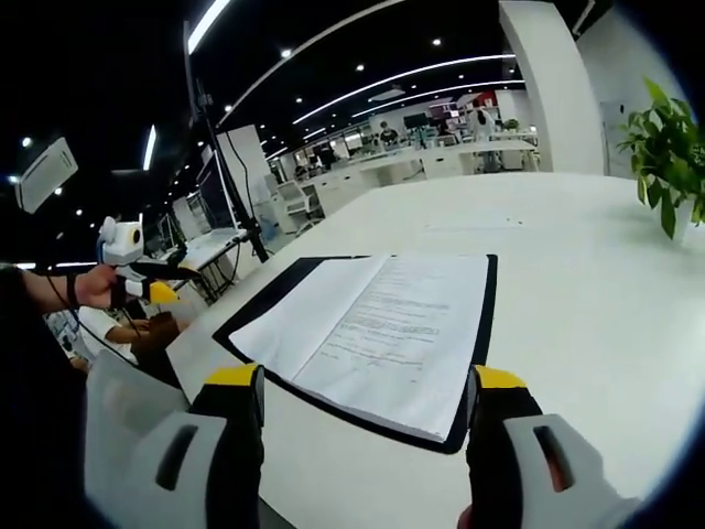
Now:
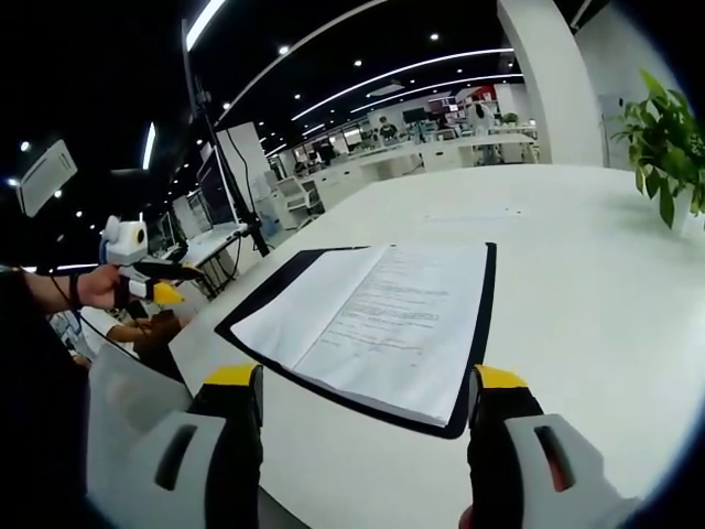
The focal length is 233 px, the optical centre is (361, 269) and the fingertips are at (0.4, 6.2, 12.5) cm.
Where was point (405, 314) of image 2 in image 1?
[406, 328]
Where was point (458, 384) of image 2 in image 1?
[458, 399]
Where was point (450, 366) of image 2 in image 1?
[451, 380]
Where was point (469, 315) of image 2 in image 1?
[470, 330]
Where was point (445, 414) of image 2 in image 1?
[444, 430]
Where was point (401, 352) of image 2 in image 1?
[401, 366]
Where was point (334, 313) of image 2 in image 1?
[333, 325]
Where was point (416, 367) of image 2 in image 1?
[417, 383]
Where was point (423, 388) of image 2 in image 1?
[423, 404]
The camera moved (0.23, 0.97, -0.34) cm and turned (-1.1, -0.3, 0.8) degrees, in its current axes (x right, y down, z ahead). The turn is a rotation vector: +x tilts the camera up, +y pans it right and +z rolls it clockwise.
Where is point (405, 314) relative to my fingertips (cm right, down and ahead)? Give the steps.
In image 1: (406, 328)
Lens distortion: small
Corrected for the turn = (406, 328) rotated by (1.1, 0.3, -0.8) degrees = (408, 323)
Parallax in y = 323 - 314 = 9 px, too small to triangulate
Estimated depth ≈ 27.9 cm
Right of the camera ≈ 5.5 cm
Down from the camera ≈ 5.5 cm
Offset = (right, down, depth) - fingertips = (5.5, 5.5, 27.9) - (0.4, 6.2, 12.5) = (5.1, -0.7, 15.4) cm
Would closing now pinch that exact spot? no
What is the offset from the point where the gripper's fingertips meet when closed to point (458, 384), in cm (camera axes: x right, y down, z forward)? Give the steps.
In image 1: (458, 399)
Lens distortion: too large to triangulate
Estimated depth ≈ 17.9 cm
Right of the camera ≈ 8.8 cm
Down from the camera ≈ 10.3 cm
Offset = (right, down, depth) - fingertips = (8.8, 10.3, 17.9) - (0.4, 6.2, 12.5) = (8.4, 4.1, 5.4) cm
Would closing now pinch that exact spot? no
